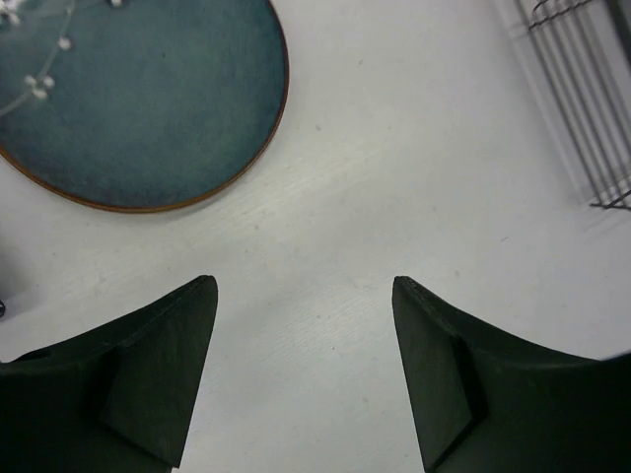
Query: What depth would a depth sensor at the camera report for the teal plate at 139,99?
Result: 0.278 m
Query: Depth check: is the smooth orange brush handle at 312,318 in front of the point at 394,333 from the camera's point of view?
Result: I can't tell, because I don't see any smooth orange brush handle.
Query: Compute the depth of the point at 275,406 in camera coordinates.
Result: 0.319 m
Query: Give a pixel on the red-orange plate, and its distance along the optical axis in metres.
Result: I don't see any red-orange plate in this image.
